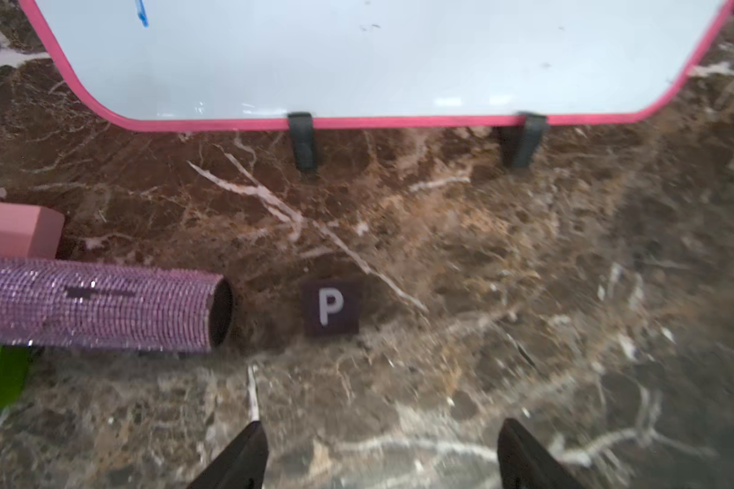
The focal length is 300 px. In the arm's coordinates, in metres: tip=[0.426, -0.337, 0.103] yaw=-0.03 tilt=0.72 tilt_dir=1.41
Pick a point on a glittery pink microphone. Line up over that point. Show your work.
Glittery pink microphone: at (85, 303)
Spot straight below the gripper: (364, 394)
Error right in the picture ≈ -0.126 m
Error up in the picture ≈ 0.043 m
Picture right, in the arm's axes = (cos(yaw), sin(yaw)) = (cos(-0.03), sin(-0.03)) = (1.000, -0.030)
Picture up, in the arm's axes = (-sin(yaw), cos(yaw)) = (0.030, 1.000)
Move = error right × picture right + error up × picture up = -0.126 × (1.000, -0.030) + 0.043 × (0.030, 1.000) = (-0.125, 0.047) m
Goal = tip + move = (0.426, -0.337) + (-0.125, 0.047) = (0.301, -0.290) m
Length of the move = √((-0.125)² + 0.047²) = 0.134 m
Already lined up (within 0.02 m)? 0.134 ≥ 0.02, so no
